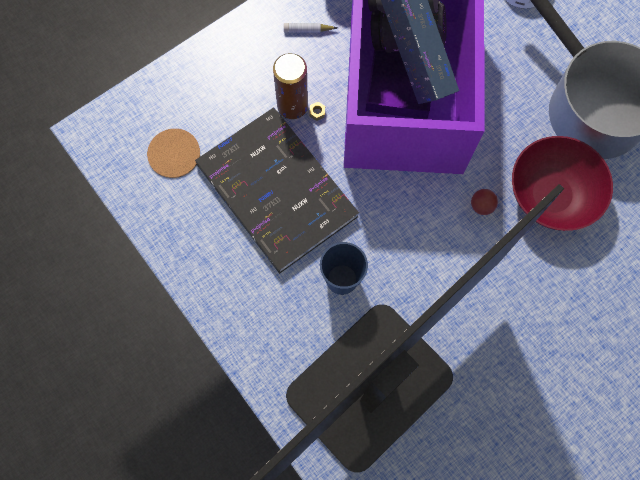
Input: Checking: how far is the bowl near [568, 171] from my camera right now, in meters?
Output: 1.27
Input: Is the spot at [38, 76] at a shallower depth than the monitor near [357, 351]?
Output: No.
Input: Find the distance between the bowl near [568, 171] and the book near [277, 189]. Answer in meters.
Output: 0.48
